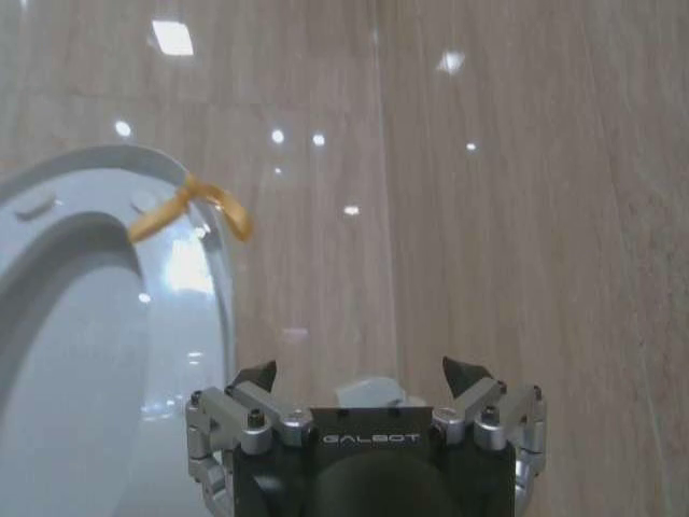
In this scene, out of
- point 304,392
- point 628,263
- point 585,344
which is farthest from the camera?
point 304,392

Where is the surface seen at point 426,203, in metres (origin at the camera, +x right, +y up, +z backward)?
(0.132, 0.074, -0.567)

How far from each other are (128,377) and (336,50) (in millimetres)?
709

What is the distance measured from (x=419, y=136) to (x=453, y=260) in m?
0.201

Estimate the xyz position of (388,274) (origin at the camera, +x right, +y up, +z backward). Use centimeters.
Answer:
(8.7, -1.7, -72.1)

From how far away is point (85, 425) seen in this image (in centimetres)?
39.1

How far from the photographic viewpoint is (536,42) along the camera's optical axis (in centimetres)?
30.7

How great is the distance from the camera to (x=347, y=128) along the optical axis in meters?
0.803

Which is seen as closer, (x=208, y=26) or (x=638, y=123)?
(x=638, y=123)

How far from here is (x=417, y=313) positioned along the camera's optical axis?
2.021 ft

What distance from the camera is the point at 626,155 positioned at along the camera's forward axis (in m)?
0.226

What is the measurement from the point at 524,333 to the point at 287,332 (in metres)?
0.452

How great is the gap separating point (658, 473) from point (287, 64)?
33.10 inches

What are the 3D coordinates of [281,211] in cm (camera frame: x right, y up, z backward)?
(-13.7, 8.2, -73.8)

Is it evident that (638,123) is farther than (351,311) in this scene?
No

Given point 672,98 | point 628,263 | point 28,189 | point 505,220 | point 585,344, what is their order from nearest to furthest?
point 672,98, point 628,263, point 585,344, point 505,220, point 28,189

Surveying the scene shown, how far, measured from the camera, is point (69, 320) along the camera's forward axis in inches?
16.75

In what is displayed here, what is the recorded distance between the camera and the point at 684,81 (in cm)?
19.1

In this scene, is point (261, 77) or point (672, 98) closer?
point (672, 98)

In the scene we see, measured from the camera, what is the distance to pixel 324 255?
0.721 m

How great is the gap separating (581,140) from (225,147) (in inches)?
26.89

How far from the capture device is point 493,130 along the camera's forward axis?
0.376 m

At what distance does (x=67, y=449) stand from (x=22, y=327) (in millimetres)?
122
